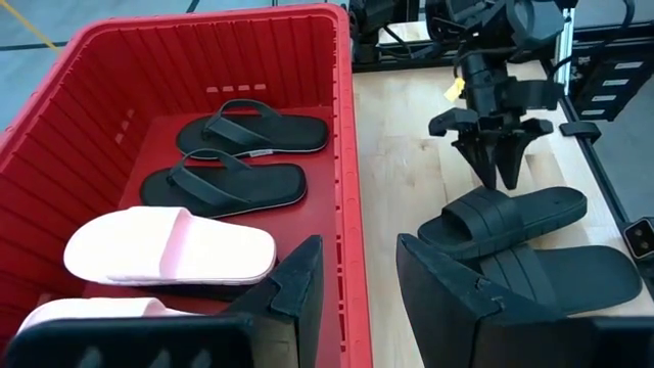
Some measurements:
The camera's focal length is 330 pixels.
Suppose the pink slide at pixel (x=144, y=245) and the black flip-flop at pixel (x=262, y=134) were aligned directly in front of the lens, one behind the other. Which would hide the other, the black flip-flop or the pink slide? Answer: The pink slide
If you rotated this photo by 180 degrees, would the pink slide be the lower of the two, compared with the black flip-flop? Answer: No
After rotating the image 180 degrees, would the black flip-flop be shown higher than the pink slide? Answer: No
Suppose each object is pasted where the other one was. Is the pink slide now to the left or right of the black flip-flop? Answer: Right
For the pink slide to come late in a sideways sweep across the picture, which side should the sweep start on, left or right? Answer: Right
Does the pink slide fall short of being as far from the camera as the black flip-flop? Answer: Yes
